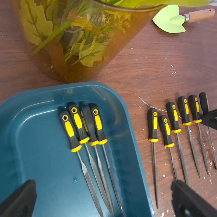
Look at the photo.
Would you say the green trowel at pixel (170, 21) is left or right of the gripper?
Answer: right
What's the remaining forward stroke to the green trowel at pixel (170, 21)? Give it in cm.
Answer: 35.0 centimeters
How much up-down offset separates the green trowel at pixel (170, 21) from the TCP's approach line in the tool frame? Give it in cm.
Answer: up: 10.4 centimeters
